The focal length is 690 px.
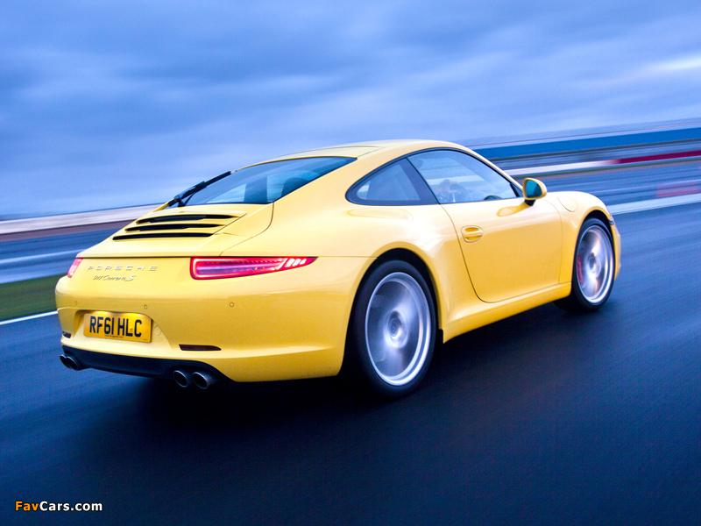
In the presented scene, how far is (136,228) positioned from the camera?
3.69m

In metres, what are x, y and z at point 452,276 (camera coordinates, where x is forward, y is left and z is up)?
(3.85, -0.57, -0.08)

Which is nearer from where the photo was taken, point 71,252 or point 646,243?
point 646,243

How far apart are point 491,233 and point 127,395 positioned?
7.66ft

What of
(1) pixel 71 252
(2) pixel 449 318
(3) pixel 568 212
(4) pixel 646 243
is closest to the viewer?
(2) pixel 449 318

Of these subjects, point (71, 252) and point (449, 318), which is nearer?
point (449, 318)

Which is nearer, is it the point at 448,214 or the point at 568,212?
the point at 448,214

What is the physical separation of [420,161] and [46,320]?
4.00 m

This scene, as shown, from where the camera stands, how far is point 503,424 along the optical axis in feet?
10.3

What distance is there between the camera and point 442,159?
14.3 feet

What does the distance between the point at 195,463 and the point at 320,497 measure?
665 millimetres

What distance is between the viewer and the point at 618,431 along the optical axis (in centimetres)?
299

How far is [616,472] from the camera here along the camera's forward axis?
2602 mm

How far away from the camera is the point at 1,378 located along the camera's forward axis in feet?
14.6

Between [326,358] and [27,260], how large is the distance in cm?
1146

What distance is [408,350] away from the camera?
12.1 ft

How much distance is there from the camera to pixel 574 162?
3622cm

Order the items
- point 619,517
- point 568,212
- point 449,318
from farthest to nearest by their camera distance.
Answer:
point 568,212 > point 449,318 > point 619,517

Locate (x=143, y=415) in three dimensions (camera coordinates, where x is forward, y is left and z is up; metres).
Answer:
(3.60, 1.08, -0.79)

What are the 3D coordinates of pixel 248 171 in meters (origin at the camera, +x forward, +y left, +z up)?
(4.41, 0.65, 0.58)

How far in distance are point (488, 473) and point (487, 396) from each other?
891 mm

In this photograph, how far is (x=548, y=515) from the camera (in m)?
2.35

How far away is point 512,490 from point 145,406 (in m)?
2.10
